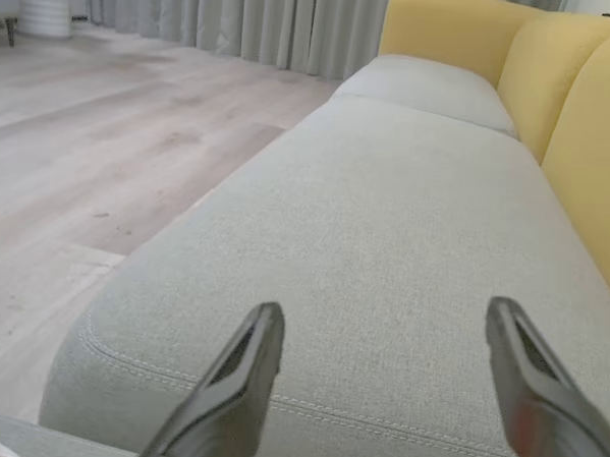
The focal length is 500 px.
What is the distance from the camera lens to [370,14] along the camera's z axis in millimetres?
3205

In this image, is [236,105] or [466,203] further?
[236,105]

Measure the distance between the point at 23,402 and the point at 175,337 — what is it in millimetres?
485

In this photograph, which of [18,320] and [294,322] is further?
[18,320]

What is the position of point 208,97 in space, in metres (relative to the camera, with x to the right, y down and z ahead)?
(-0.433, -0.595, 2.453)

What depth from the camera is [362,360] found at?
1.283 feet

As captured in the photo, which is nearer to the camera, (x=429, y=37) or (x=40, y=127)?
(x=40, y=127)

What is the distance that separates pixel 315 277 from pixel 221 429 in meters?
0.39

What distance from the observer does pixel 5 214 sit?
1.23 m

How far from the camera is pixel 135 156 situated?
1.66 m

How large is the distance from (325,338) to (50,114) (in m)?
1.79

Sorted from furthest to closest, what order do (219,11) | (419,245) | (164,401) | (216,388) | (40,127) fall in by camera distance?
(219,11) > (40,127) > (419,245) > (164,401) > (216,388)

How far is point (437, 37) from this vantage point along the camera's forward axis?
2377mm

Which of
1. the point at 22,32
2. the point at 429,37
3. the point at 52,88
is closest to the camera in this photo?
the point at 52,88

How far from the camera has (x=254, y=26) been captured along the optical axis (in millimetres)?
3410

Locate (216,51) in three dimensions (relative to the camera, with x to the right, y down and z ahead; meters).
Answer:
(-0.565, -1.151, 3.522)

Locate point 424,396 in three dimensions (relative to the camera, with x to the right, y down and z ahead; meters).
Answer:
(0.091, 0.130, 0.370)

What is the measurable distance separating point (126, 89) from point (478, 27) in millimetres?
1572

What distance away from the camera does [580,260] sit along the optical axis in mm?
622

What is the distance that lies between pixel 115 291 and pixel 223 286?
9.3cm

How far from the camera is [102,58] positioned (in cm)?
278.6

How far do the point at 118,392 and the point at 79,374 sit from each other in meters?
0.04

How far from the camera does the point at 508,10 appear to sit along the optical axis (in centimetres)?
223.5
